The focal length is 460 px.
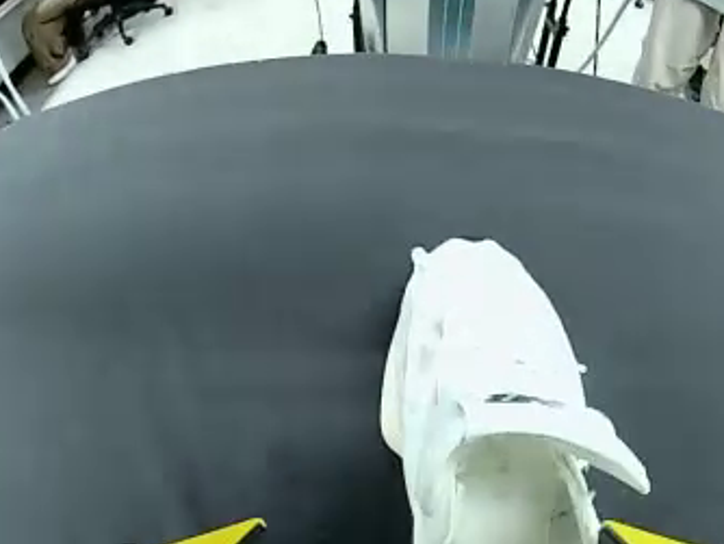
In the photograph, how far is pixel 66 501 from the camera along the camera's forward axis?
0.778 feet

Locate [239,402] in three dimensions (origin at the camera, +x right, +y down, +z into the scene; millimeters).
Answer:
(-77, 76, 266)

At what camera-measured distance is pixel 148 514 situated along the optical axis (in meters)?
0.230

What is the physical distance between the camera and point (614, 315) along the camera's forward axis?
10.81 inches

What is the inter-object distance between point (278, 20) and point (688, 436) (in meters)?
2.641

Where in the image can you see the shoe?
[495, 454]

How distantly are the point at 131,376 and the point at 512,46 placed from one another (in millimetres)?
813

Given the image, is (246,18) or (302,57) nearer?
(302,57)

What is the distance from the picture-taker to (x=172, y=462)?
0.248 meters

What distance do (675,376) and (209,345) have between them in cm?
31.1

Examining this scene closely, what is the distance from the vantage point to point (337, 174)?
0.363 meters

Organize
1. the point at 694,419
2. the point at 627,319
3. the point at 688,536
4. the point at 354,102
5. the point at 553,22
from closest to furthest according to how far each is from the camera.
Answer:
1. the point at 688,536
2. the point at 694,419
3. the point at 627,319
4. the point at 354,102
5. the point at 553,22

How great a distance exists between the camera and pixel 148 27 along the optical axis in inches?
100.37

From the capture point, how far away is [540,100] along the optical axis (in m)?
0.411

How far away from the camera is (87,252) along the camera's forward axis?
0.352 metres

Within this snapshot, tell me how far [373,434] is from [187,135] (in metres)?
0.340

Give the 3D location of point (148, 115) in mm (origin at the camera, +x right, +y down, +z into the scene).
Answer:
(-242, -182, 455)

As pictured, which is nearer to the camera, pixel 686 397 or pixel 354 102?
pixel 686 397
